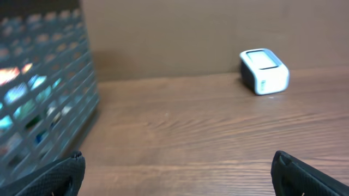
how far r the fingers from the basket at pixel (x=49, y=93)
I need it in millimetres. 247 mm
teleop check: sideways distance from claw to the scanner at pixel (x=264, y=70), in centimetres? right: 22.4 cm
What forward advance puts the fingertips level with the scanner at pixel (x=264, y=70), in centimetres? 35.9 cm
